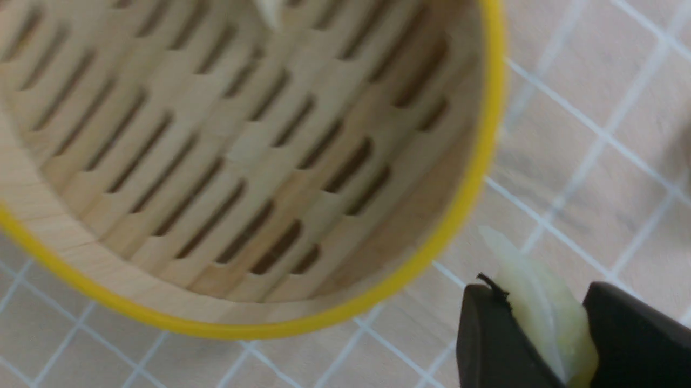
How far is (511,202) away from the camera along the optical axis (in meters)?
0.246

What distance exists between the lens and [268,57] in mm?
223

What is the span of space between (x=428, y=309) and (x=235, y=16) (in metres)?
0.170

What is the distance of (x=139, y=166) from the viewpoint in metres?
0.232

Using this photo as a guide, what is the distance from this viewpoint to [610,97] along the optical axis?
239 mm

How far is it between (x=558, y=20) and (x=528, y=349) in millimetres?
200

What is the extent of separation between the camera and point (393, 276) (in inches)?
7.46

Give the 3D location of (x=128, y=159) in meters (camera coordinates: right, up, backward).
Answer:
(-0.104, 0.019, -0.231)

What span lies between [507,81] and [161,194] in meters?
0.177

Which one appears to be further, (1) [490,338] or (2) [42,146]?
(2) [42,146]

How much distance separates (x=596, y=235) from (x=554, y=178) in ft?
0.116

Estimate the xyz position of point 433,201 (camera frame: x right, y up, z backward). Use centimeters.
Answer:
(3.7, -0.1, -21.6)

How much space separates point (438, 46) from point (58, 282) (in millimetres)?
229

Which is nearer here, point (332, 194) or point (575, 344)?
point (575, 344)

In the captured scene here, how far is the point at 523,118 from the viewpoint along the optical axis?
9.57 inches

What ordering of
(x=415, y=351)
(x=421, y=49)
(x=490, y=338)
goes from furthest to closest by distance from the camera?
(x=415, y=351)
(x=421, y=49)
(x=490, y=338)

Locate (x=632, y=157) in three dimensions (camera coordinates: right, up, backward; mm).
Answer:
(139, 21, -241)

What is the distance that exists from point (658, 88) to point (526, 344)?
0.203 m

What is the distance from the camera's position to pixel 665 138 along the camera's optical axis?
0.239m

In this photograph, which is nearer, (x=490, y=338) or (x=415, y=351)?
(x=490, y=338)

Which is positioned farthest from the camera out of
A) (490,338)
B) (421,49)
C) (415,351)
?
(415,351)

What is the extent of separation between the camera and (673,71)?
23.6 cm

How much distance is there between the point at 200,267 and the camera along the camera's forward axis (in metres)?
0.232
